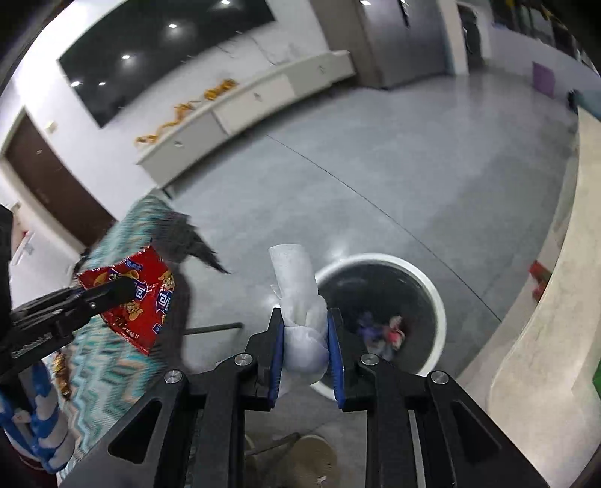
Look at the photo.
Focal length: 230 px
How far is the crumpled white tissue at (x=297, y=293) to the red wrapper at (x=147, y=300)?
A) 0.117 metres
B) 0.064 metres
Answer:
A
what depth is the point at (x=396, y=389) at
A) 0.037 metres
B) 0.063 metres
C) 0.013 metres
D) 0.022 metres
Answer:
B
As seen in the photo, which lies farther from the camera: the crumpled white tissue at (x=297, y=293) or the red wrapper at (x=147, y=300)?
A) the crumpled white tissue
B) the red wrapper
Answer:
B
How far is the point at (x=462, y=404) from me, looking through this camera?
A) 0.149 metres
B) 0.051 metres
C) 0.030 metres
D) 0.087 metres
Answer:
B
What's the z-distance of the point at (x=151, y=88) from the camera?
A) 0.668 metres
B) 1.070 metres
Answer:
B
